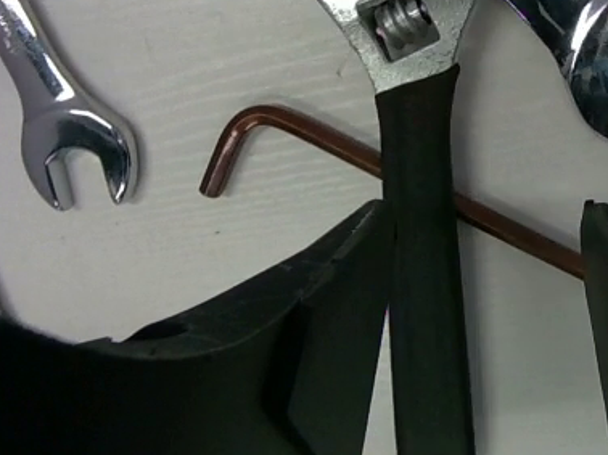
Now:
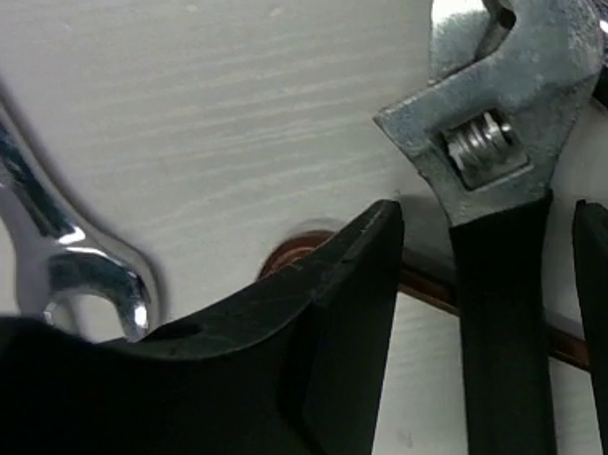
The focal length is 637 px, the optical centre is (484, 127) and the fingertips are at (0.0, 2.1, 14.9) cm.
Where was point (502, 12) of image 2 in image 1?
out of view
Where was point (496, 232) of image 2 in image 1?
[412, 98]
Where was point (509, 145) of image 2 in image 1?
[427, 23]
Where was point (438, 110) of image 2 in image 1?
out of view
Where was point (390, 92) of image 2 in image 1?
out of view
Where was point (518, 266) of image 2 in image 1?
[429, 128]
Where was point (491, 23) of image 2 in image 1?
out of view
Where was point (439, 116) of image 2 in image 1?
out of view
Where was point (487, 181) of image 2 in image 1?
[407, 54]
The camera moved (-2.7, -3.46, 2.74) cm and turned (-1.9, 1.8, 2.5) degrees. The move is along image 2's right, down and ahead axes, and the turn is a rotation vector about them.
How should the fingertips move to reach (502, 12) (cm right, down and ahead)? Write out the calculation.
In image 1: out of view, so can't triangulate
Depth ≈ 13.2 cm
Right of the camera = (x - centre x) * depth / focal length = (502 - 484) * 13.2 / 637 = 0.4 cm
Down from the camera = (y - centre y) * depth / focal length = (12 - 127) * 13.2 / 637 = -2.4 cm
From the fingertips = (right, down, depth) - fingertips = (0.4, -2.4, 13.2) - (0.0, 2.1, 14.9) = (0.4, -4.5, -1.7) cm
If I closed now, would that point be between the fingertips? no
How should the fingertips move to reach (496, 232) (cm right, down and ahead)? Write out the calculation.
In image 1: (412, 98)
Lens distortion: small
With the camera's turn undone = (412, 98) rotated by (1.9, -1.8, -2.5) degrees = (390, 80)
Parallax in y = 80 - 232 = -152 px
Pixels from centre = 80 - 127 = -47 px
Depth = (focal length * move down - pixels from centre * move ahead) / parallax = (637 * (-3.46) - (-47) * 2.74) / (-152) = (-2204.02 - (-128.78)) / (-152) = -2075.24 / (-152) = 13.7 cm
Right of the camera = (x - centre x) * depth / focal length = (496 - 484) * 13.7 / 637 = 0.3 cm
Down from the camera = (y - centre y) * depth / focal length = (232 - 127) * 13.7 / 637 = 2.3 cm
From the fingertips = (right, down, depth) - fingertips = (0.3, 2.3, 13.7) - (0.0, 2.1, 14.9) = (0.3, 0.2, -1.2) cm
If I closed now, would that point be between the fingertips? yes
